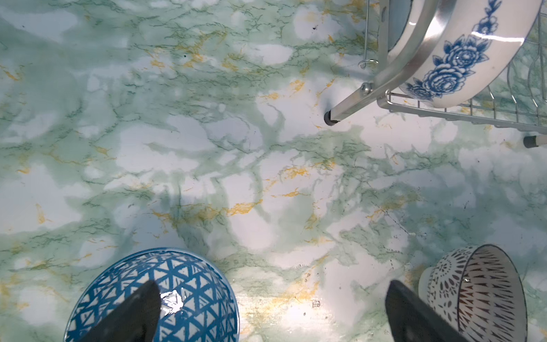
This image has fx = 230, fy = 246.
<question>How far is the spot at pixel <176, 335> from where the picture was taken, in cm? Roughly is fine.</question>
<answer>Looks like 21 centimetres.</answer>
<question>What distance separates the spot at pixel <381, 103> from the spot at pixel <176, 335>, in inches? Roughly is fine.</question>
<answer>Around 10 inches.</answer>
